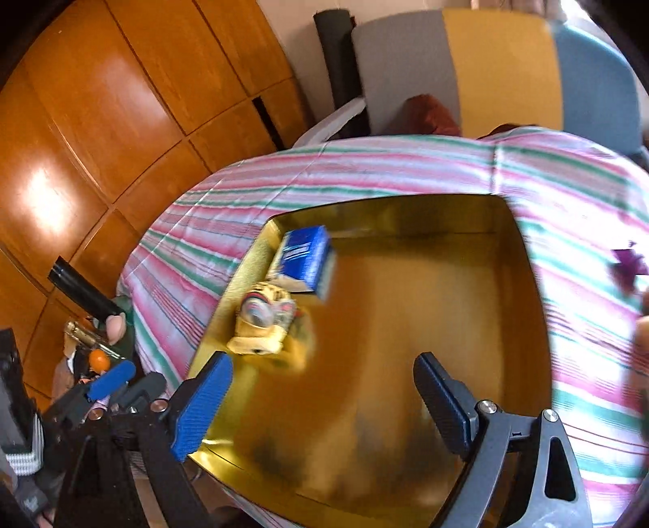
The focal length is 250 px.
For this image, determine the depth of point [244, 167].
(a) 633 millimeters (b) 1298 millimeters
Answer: (a) 633 millimeters
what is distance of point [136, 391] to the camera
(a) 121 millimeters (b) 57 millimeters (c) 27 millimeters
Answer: (a) 121 millimeters
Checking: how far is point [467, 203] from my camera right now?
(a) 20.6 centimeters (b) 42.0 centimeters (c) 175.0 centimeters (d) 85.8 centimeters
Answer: (a) 20.6 centimeters
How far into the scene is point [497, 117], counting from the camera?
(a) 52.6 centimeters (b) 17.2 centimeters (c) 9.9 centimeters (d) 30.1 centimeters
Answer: (a) 52.6 centimeters
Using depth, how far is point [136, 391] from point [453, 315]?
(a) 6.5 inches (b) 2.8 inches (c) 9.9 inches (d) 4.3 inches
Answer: (c) 9.9 inches
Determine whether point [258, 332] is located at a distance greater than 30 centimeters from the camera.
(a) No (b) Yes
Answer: (a) No
